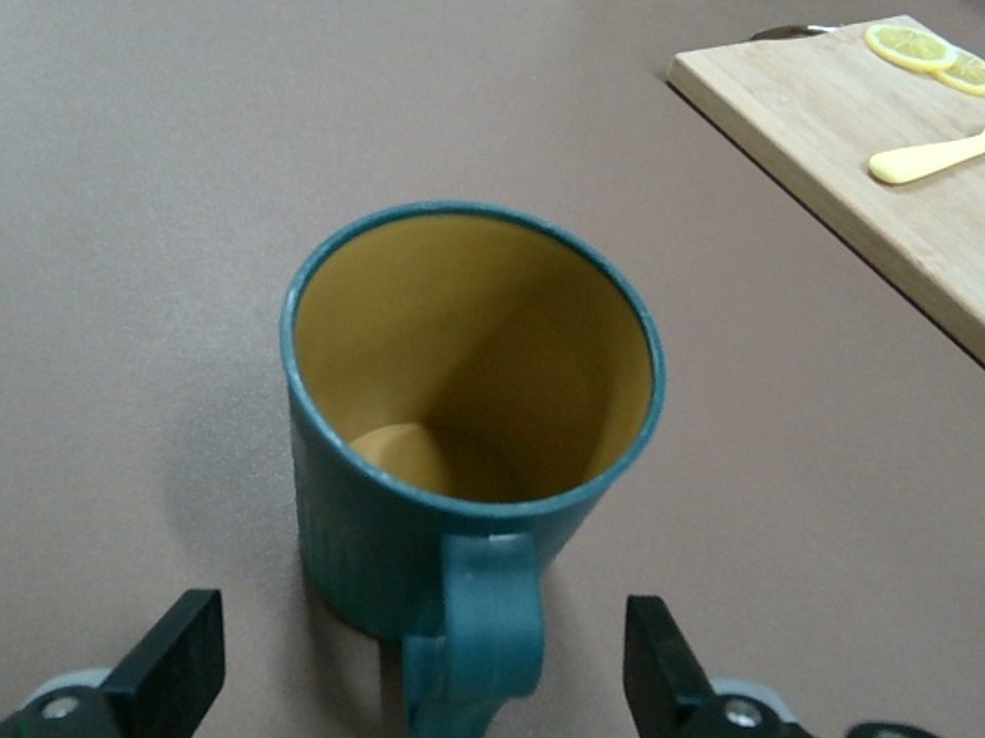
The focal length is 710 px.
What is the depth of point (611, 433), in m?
0.169
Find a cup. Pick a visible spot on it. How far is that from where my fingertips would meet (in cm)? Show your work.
Where the fingertips would meet: pixel (425, 635), depth: about 16.4 cm
Cup: pixel (474, 360), depth: about 21.6 cm
Forward = object depth - fingertip depth = 21.6 - 16.4 = 5.2 cm
Right of the fingertips: about 1.2 cm
Down from the fingertips: about -6.4 cm
Total distance = sqrt(forward^2 + right^2 + down^2) = sqrt(5.2^2 + 1.2^2 + (-6.4)^2) = 8.3 cm
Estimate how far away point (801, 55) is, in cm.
44.1
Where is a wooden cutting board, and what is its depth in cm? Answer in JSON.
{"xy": [812, 105], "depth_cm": 40.6}
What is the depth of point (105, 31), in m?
0.354
